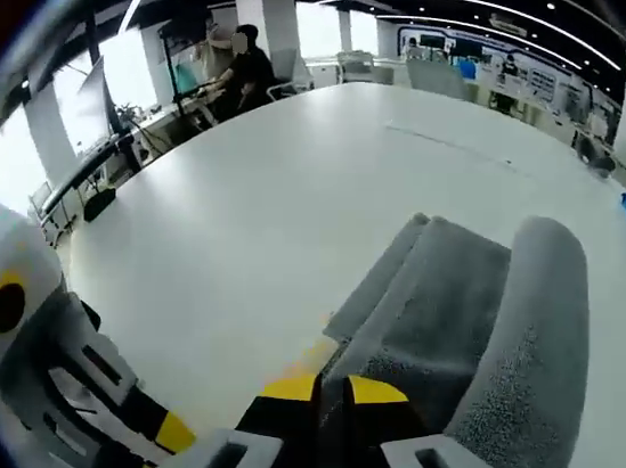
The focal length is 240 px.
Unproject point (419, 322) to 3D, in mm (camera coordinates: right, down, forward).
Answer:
(60, 50, 121)

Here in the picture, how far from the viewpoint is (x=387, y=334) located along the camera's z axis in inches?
4.63

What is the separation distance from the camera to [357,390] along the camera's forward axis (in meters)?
0.082

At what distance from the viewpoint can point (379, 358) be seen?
0.352 ft

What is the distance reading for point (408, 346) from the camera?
0.110 m

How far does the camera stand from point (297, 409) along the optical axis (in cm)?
6.9

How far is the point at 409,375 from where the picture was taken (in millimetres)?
98

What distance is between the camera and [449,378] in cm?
9.4

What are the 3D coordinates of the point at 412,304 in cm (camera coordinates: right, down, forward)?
(6.0, 4.2, 13.2)

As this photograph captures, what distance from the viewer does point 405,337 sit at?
11.5 cm

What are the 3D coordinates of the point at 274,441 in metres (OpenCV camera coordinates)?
(-0.012, 0.058, 0.049)

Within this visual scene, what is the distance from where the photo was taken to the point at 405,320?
0.404 feet
